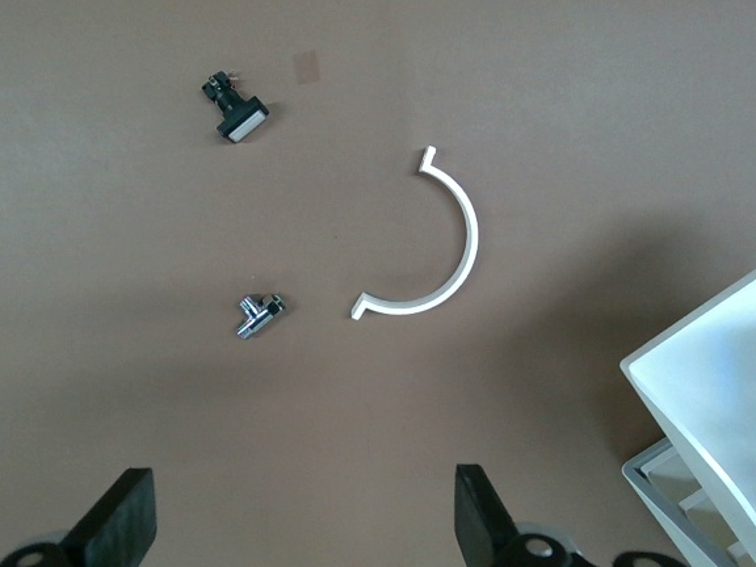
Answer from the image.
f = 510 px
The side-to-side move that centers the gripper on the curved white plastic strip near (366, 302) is 4 centimeters right.
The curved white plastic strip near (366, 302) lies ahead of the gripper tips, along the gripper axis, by 38 centimeters.
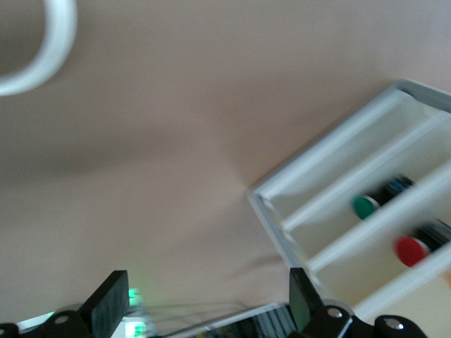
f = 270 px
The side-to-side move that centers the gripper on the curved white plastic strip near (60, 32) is 13 centimeters left.
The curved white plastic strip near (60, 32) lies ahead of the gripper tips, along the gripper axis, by 8 centimeters.
